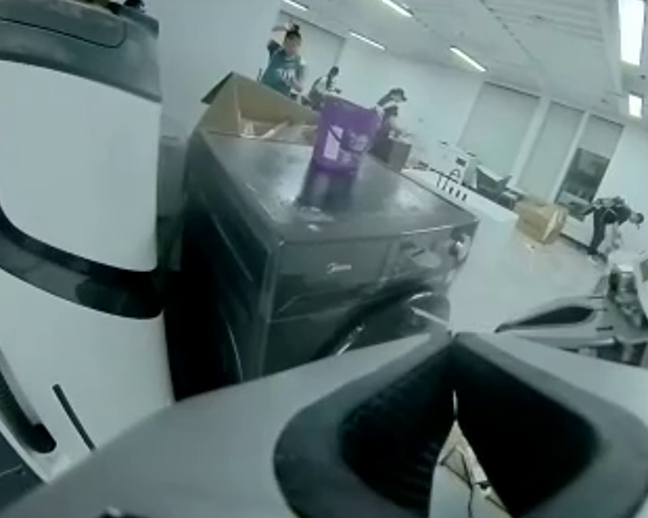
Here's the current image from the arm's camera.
> Depth to the point at x=187, y=97, please. Answer in centimeters.
155.9 cm.
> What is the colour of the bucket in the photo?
Purple.
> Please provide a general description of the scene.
The photo shows a bright indoor room with white walls and ceiling lights, viewed at a tilt. A dark washing machine with a bucket on top stands near the camera, and part of a gripper is visible in the foreground. Several people and some cardboard boxes can be seen farther back.
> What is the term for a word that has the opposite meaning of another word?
An antonym.
> I need to know: is the point at x=644, y=168 nearer the camera than the washing machine at x=308, y=241 is?
No.
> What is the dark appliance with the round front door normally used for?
It is normally used for washing clothes and other laundry.
